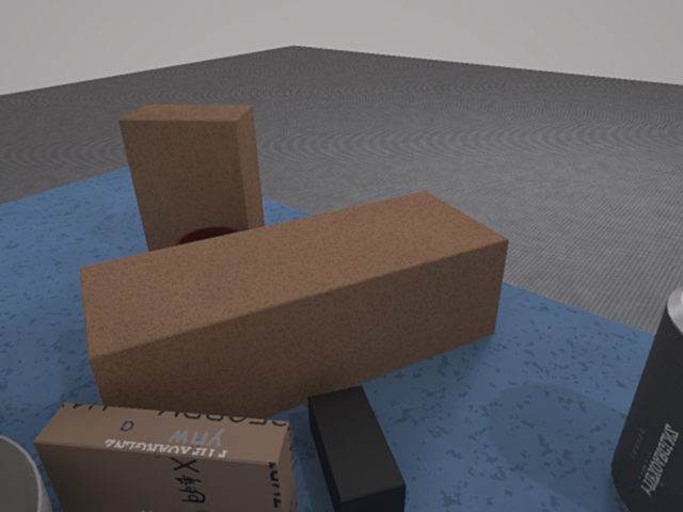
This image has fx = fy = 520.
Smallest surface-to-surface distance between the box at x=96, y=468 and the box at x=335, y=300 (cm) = 1.1
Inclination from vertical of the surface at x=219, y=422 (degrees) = 90
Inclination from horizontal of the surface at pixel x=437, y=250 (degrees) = 0
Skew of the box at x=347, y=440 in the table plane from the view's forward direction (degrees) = 15
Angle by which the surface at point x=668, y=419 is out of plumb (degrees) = 0
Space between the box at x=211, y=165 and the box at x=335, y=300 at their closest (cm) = 7.0
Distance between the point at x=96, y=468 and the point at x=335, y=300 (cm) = 14.0
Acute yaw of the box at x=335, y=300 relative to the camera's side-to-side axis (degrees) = 26
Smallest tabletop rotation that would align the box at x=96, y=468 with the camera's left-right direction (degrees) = 7
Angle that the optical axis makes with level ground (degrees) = 29
